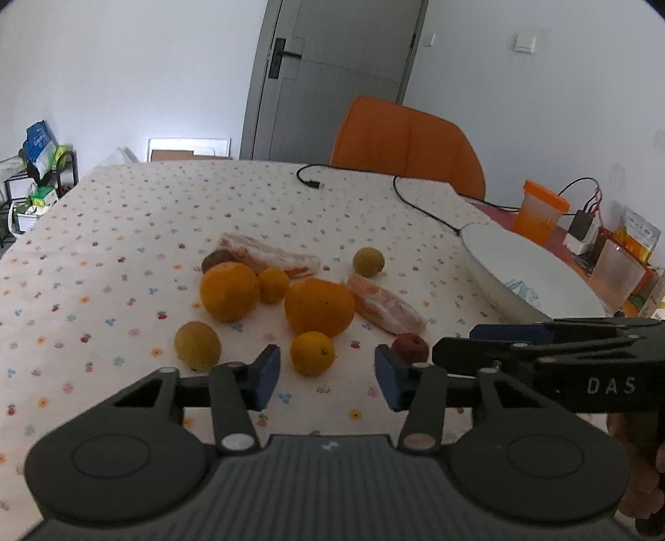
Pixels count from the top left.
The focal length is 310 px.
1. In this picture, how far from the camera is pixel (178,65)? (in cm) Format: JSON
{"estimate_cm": 115.7}
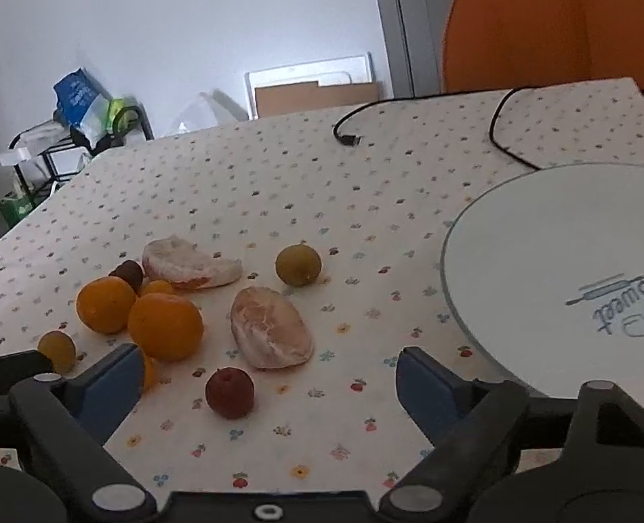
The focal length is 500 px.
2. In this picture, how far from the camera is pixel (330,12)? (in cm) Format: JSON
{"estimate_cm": 159.3}
